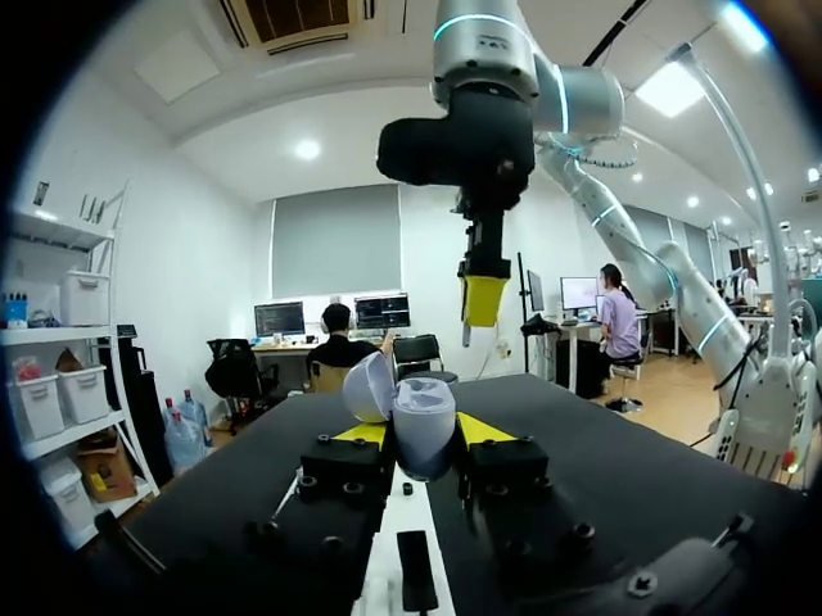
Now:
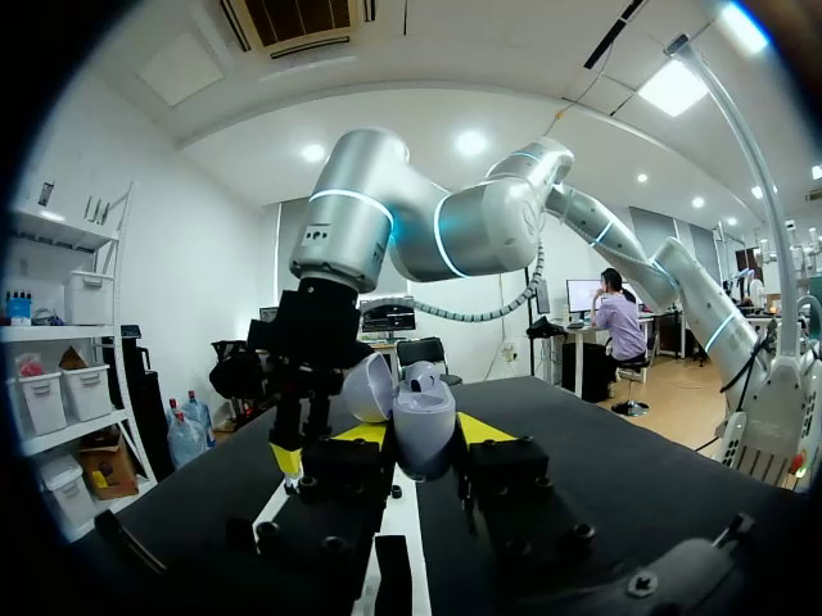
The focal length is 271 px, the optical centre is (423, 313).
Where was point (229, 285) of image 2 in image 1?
[224, 283]
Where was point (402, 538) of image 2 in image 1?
[422, 533]
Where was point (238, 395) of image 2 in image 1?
[234, 394]
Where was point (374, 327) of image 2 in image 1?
[369, 324]
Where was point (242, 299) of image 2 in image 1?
[236, 297]
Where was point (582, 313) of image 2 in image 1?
[576, 310]
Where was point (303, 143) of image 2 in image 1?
[299, 140]
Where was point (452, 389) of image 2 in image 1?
[451, 389]
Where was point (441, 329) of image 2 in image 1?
[435, 325]
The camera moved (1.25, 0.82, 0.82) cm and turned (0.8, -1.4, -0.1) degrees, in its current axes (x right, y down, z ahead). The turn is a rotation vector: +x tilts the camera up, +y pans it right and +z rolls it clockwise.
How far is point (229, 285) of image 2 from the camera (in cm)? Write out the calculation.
In image 1: (224, 283)
Lens distortion: too large to triangulate
Estimated depth ≈ 227.7 cm
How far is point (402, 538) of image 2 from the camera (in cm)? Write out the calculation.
In image 1: (422, 533)
Lens distortion: too large to triangulate
Estimated depth ≈ 13.2 cm
